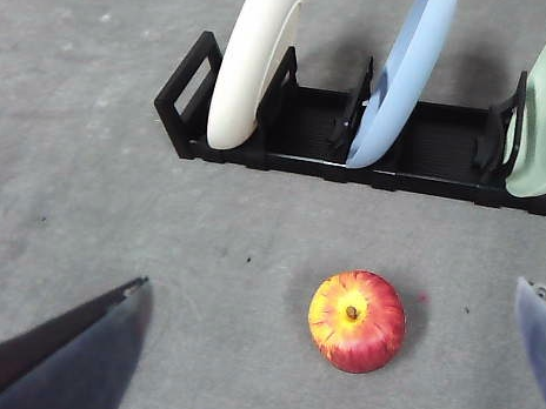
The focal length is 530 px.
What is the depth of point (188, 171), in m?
0.550
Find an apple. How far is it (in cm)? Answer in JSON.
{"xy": [357, 315], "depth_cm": 37.9}
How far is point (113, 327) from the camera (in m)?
0.107
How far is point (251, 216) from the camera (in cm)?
50.9
